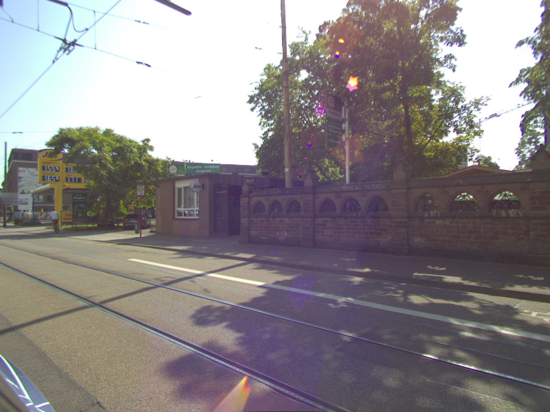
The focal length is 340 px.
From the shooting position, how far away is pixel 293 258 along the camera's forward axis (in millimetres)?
10702

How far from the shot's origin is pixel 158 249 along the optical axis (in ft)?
49.1

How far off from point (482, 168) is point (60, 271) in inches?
493

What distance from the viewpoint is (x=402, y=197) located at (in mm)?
10235

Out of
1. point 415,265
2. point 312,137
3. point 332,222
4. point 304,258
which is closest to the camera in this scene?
point 415,265

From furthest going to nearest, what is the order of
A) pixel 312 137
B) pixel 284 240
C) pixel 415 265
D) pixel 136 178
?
pixel 136 178 → pixel 312 137 → pixel 284 240 → pixel 415 265

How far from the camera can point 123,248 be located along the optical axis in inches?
613

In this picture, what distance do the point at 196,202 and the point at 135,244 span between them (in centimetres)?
428

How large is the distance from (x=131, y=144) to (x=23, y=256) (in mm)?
19702

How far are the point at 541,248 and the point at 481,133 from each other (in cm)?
574

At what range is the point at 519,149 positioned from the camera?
7066cm

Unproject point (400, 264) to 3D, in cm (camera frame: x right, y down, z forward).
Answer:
(333, 152, 900)

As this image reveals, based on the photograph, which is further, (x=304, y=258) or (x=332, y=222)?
(x=332, y=222)

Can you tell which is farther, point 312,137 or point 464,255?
point 312,137

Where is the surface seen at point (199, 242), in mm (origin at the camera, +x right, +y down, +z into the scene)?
(-3659, 1726, 16904)

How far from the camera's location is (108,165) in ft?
92.0

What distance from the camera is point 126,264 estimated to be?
34.3 feet

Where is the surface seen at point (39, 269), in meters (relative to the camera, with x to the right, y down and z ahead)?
(-6.47, 1.70, 9.66)

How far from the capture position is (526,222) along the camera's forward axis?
817 centimetres

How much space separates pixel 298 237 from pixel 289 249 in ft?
2.42

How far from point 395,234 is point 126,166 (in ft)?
99.7

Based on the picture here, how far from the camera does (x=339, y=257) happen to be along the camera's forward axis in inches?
412

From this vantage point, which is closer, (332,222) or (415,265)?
(415,265)
